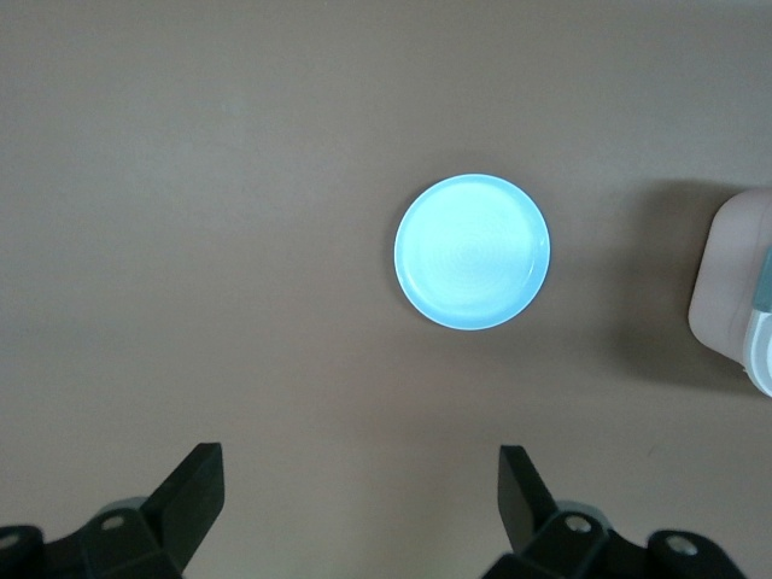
Input: Is the empty light blue plate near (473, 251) inside 80 cm of the manipulator's finger tips? (yes/no)
Output: Yes.
